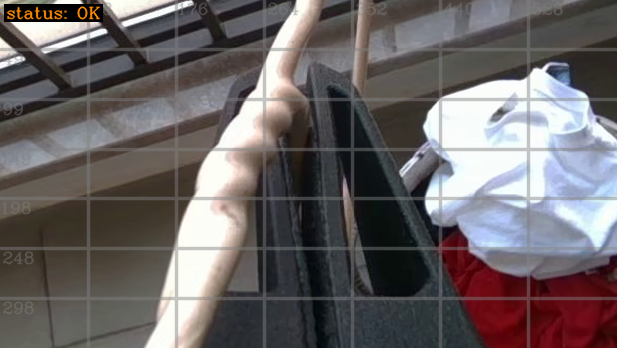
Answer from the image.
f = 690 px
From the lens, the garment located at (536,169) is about 0.84 meters away.
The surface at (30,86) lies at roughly 1.12 meters from the camera.
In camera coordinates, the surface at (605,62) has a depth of 1.31 meters.
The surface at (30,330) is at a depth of 1.35 meters.
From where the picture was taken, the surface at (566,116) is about 0.87 meters away.
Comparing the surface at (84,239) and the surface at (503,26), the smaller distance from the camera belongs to the surface at (503,26).
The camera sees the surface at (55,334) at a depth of 1.34 meters.
